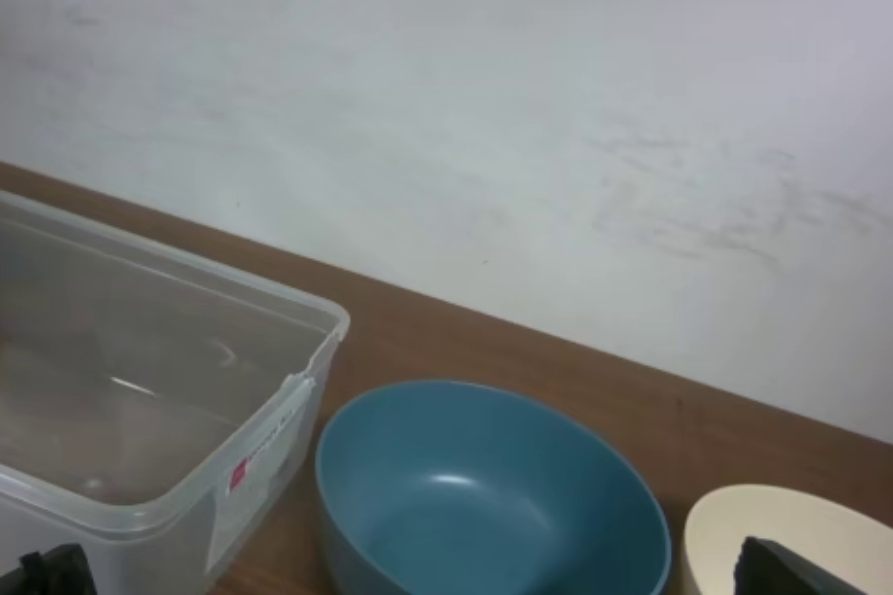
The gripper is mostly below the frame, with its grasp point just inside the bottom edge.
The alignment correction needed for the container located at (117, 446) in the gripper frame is 0.161 meters left and 0.128 meters down.
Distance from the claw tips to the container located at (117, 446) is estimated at 0.307 meters.
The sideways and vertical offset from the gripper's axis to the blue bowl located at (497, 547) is 0.053 meters right and 0.174 meters down.
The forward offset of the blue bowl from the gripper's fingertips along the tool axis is 0.201 meters.
